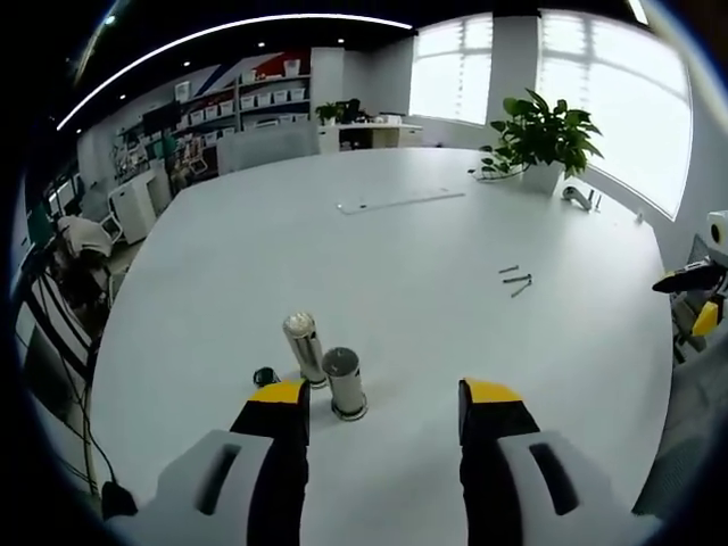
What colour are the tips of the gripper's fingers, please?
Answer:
Yellow
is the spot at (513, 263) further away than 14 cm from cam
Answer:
Yes
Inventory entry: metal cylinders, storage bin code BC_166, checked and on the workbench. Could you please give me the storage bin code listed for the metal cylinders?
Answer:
BC_166
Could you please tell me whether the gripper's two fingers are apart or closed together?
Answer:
The gripper's two fingers are apart.
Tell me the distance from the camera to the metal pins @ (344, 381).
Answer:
About 11.6 cm
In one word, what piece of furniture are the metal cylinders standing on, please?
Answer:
Table
